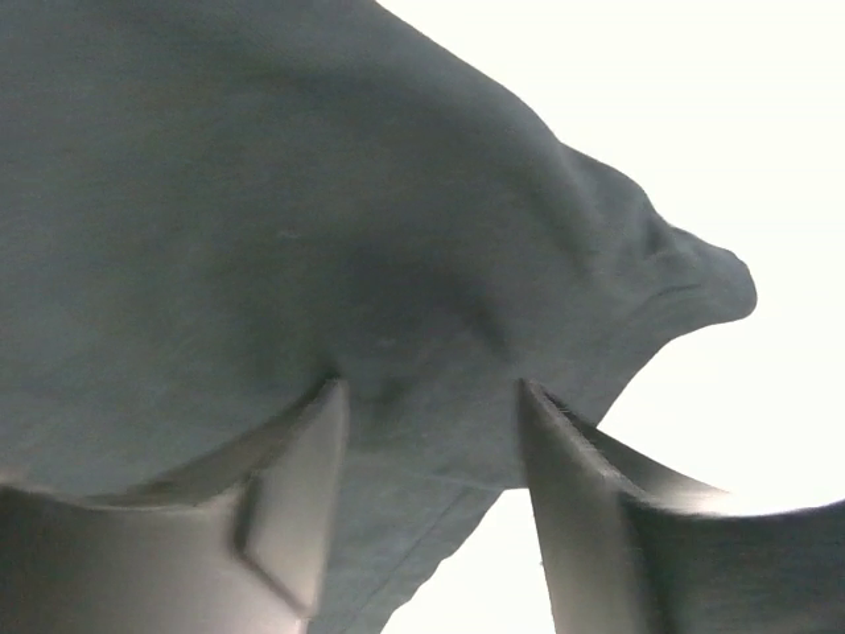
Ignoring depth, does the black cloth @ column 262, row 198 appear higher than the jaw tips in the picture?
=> yes
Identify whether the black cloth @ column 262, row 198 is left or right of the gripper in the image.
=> left
